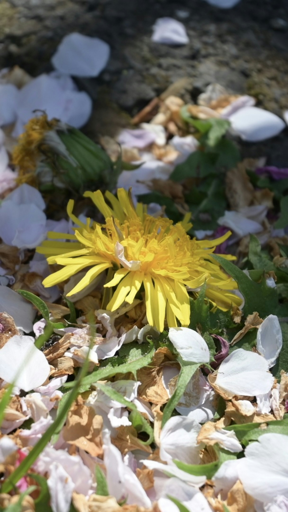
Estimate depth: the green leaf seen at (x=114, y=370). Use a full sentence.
In this image, the depth of the green leaf seen at (x=114, y=370) is roughly 14.7 cm.
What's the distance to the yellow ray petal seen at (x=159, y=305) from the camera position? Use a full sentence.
In this image, the depth of the yellow ray petal seen at (x=159, y=305) is roughly 14.9 cm.
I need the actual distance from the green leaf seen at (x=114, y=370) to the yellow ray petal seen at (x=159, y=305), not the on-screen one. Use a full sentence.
The estimated distance from the yellow ray petal seen at (x=159, y=305) to the green leaf seen at (x=114, y=370) is 1.5 cm.
